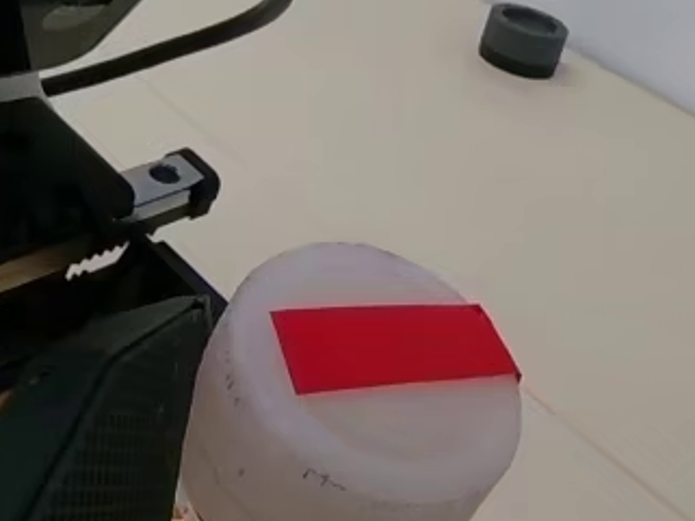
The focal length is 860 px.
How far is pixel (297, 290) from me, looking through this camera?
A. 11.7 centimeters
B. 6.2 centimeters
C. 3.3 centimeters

A.

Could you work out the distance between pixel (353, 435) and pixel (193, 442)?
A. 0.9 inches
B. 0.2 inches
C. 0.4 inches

A.

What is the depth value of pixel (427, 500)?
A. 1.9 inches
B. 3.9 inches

B.

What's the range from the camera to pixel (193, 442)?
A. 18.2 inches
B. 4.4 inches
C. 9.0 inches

B.

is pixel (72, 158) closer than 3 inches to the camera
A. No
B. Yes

A.

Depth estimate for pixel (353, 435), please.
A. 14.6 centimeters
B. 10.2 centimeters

B.

